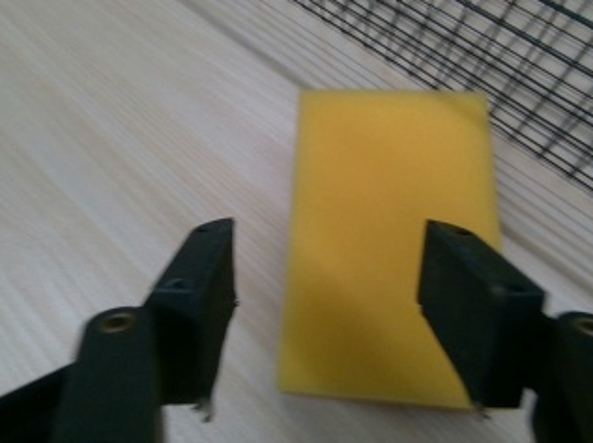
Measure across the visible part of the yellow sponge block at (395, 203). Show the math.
Real size ≈ 11.1 cm
Endpoints: (380, 399), (405, 92)
Size in pixels = √((405 − 380)² + (399 − 92)²) = 308 px
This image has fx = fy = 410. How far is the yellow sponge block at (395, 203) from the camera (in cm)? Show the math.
Distance = focal length × real size ÷ size in pixels = 410 × 11.1 ÷ 308 = 14.8 cm
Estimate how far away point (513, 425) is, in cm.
13.0
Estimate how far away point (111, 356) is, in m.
0.057
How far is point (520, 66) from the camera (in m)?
0.186
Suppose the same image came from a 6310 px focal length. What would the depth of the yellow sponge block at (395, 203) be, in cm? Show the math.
Distance = focal length × real size ÷ size in pixels = 6310 × 11.1 ÷ 308 = 227.4 cm
